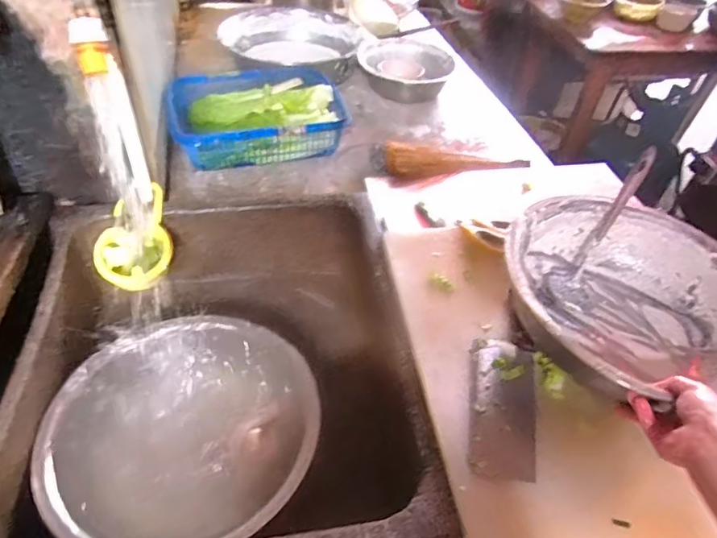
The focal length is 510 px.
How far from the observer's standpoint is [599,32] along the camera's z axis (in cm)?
162.6

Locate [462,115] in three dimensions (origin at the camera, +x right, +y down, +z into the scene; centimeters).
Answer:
(26.2, -38.5, 127.9)

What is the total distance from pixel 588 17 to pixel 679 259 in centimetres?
123.9

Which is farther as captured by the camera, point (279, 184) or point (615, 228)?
point (279, 184)

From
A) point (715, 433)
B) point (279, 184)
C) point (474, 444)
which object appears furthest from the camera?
point (279, 184)

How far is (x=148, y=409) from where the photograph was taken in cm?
65.0

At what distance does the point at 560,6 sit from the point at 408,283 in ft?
4.594

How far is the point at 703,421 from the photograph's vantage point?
45.0 cm

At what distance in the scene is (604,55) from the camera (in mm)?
1601

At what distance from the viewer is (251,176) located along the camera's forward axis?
1.005 meters

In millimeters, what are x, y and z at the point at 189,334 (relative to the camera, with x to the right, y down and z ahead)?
(-247, 96, 746)

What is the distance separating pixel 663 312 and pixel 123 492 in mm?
747

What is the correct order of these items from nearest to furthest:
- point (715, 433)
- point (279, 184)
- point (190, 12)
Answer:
point (715, 433)
point (279, 184)
point (190, 12)

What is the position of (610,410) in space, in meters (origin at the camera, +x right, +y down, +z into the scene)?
(0.291, 0.164, 0.590)

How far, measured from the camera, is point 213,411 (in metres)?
0.661

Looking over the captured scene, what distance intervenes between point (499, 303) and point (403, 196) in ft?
0.890

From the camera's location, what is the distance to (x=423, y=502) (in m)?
0.529

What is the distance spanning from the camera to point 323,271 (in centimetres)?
93.7

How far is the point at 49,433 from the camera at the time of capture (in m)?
0.628

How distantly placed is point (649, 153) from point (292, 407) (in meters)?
0.621

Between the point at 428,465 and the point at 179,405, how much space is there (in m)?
0.324

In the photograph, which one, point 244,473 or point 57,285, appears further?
point 57,285
